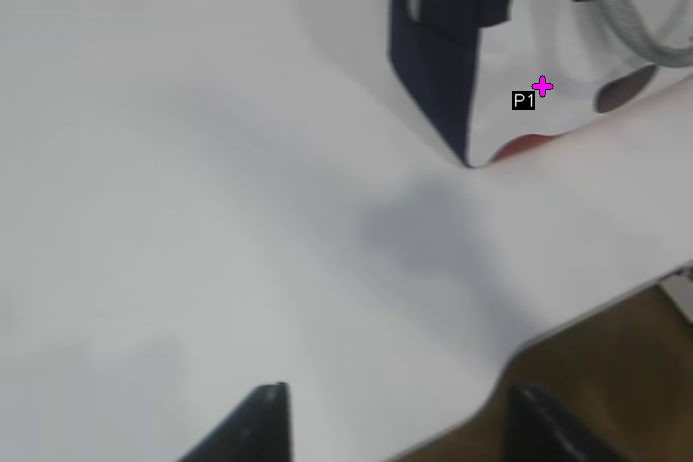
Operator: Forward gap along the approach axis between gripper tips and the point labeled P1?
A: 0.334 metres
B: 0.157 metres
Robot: A
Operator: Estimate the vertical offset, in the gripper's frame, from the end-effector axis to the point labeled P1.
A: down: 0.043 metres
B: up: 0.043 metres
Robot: B
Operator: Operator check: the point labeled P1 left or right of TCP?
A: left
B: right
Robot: B
